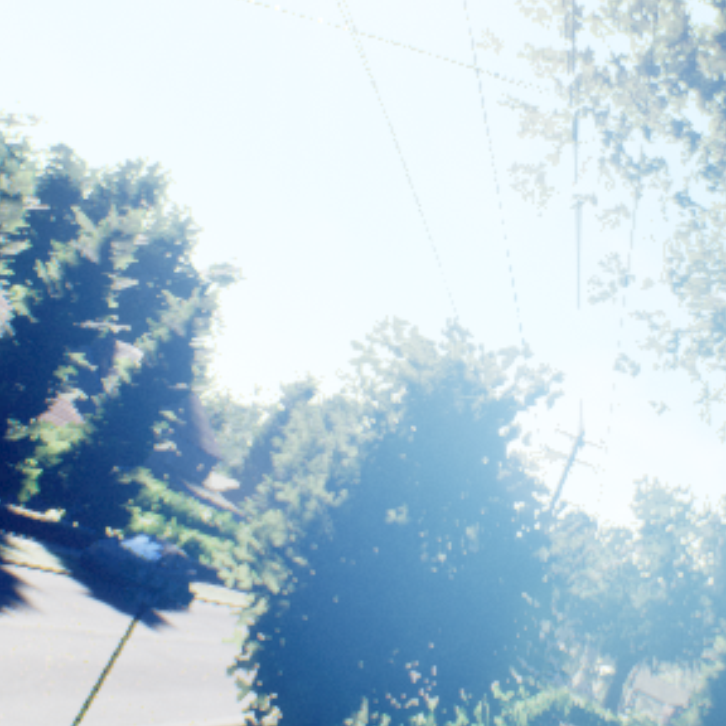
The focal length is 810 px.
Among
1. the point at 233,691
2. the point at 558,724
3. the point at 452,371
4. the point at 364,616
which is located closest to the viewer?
the point at 364,616

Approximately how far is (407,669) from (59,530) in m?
24.6

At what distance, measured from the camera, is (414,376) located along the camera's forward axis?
8818 millimetres

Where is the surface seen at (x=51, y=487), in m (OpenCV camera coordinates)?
(-10.91, 4.40, 32.95)

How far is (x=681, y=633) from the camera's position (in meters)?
72.5

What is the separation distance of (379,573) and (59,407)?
29161mm

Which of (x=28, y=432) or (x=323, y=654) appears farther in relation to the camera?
(x=28, y=432)

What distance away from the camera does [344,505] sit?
8283 mm

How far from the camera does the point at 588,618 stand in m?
78.8

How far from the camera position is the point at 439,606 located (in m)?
7.57

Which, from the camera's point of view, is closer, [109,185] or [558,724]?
[558,724]

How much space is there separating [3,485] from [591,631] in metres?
63.8

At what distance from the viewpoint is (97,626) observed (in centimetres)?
2064

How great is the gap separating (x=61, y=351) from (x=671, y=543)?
60.4 m

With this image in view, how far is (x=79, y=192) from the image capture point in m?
81.4

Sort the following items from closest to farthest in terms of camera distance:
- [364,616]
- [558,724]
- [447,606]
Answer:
[447,606] → [364,616] → [558,724]

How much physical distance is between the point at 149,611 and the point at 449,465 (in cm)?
1933

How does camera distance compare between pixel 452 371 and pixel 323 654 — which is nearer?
pixel 323 654

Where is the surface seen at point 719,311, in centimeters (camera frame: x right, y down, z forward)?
(729, -104, 1533)

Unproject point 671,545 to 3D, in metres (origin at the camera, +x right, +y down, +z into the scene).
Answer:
(29.16, 17.08, 72.81)

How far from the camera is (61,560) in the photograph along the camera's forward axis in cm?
2745

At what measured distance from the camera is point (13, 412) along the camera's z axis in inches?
1128

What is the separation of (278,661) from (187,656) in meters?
14.3
